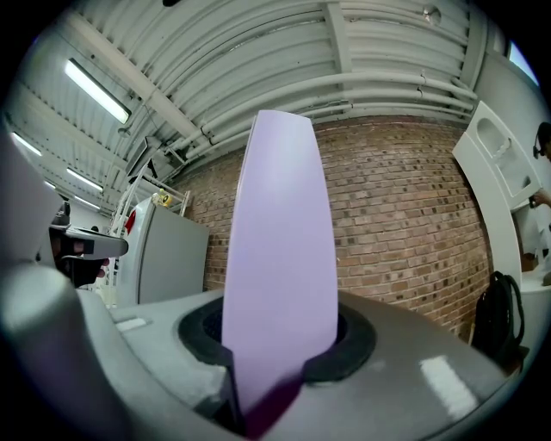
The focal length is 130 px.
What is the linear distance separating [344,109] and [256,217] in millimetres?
1873

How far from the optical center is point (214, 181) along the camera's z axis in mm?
1446

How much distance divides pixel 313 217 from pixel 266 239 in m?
0.03

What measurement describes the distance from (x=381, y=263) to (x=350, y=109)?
164.4 cm

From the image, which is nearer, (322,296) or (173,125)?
(322,296)

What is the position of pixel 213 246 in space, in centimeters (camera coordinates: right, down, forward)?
(-55.1, 25.4, 109.0)

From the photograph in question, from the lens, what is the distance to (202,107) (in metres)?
1.25

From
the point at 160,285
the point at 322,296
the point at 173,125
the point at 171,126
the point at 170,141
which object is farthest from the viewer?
the point at 170,141

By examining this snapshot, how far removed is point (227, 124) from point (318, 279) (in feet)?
5.66

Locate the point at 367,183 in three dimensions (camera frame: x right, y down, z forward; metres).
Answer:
(0.665, -0.249, 0.801)

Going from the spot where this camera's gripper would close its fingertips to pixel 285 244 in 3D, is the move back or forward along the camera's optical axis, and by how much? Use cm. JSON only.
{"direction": "back", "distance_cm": 3.6}

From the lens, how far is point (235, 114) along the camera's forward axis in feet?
3.49

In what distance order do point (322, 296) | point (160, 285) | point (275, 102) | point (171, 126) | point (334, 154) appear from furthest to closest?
point (171, 126), point (275, 102), point (334, 154), point (160, 285), point (322, 296)

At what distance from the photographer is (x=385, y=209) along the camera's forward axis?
2.292 ft

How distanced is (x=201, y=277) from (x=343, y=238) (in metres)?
1.09

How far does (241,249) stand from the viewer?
0.07 m

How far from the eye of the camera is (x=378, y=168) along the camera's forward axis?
2.643 ft

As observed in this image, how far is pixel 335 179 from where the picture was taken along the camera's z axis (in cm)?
90.4

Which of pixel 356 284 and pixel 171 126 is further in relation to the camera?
pixel 171 126

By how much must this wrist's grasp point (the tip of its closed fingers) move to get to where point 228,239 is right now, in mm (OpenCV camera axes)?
(-379, 127, 945)

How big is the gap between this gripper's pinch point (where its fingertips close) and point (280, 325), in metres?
0.05

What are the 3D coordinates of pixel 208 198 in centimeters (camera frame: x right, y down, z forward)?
(-73.9, -22.5, 136.3)

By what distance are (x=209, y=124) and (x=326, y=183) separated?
1.35 m

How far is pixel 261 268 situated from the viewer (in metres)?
0.06

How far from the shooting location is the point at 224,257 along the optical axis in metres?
1.01

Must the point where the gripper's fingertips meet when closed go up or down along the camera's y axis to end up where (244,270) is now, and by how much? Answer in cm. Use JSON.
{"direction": "up", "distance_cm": 2.7}

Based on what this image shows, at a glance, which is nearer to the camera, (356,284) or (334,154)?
(356,284)
